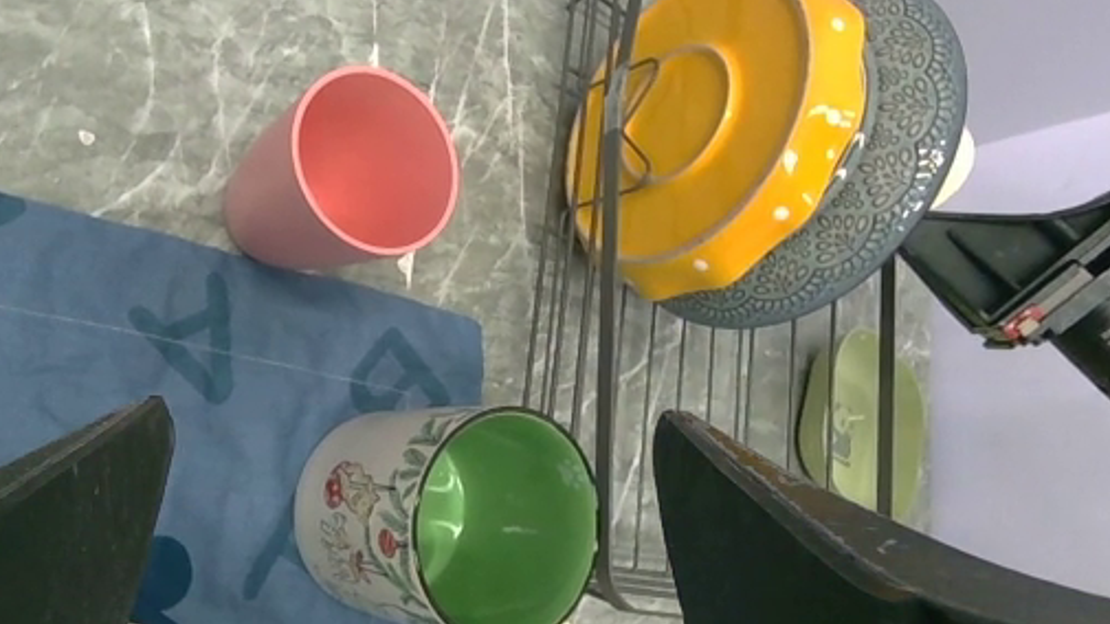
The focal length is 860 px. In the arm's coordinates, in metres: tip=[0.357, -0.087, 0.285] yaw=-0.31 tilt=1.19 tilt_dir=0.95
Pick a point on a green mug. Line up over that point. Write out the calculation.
Green mug: at (442, 519)
Where the gripper would land: (52, 462)
Error right in the image ~ 0.191 m
Error up in the image ~ -0.023 m
Image right, in the arm's axes = (cos(yaw), sin(yaw)) = (cos(-0.31), sin(-0.31)) = (0.952, -0.305)
Image up, in the arm's axes = (-sin(yaw), cos(yaw)) = (0.305, 0.952)
Move = error right * image right + error up * image up = 0.191 * (0.952, -0.305) + (-0.023) * (0.305, 0.952) = (0.175, -0.080) m
Goal = tip + move = (0.357, -0.087) + (0.175, -0.080) = (0.532, -0.167) m
Distance to move = sqrt(0.175**2 + (-0.080)**2) = 0.192 m
Lined up to begin with (within 0.02 m)? 0.192 >= 0.02, so no
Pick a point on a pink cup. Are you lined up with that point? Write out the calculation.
Pink cup: at (350, 179)
Where the gripper would land: (52, 462)
Error right in the image ~ 0.109 m
Error up in the image ~ 0.137 m
Image right, in the arm's axes = (cos(yaw), sin(yaw)) = (cos(-0.31), sin(-0.31)) = (0.952, -0.305)
Image up, in the arm's axes = (-sin(yaw), cos(yaw)) = (0.305, 0.952)
Move = error right * image right + error up * image up = 0.109 * (0.952, -0.305) + 0.137 * (0.305, 0.952) = (0.146, 0.097) m
Goal = tip + move = (0.357, -0.087) + (0.146, 0.097) = (0.503, 0.010) m
Distance to move = sqrt(0.146**2 + 0.097**2) = 0.175 m
Lined up (within 0.02 m)? 0.175 >= 0.02, so no
